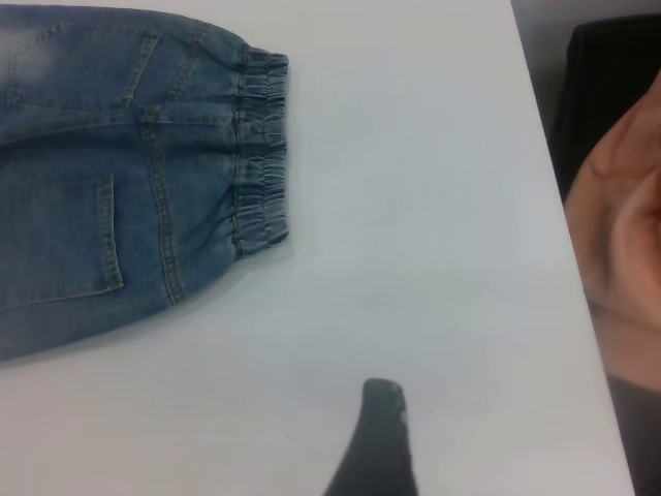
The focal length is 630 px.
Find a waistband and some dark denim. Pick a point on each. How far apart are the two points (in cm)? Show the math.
Waistband: pixel (260, 222), depth ≈ 48.8 cm
Dark denim: pixel (143, 147), depth ≈ 52.4 cm
Difference in the image plane ≈ 12.0 cm
Depth difference = 52.4 - 48.8 = 3.6 cm
Total distance = √(difference in the image plane² + depth difference²) = √(12.0² + 3.6²) = 12.5 cm
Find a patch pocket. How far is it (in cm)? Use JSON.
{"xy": [58, 253], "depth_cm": 47.7}
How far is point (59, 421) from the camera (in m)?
0.410
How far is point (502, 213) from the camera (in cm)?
49.5
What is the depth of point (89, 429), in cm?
40.7
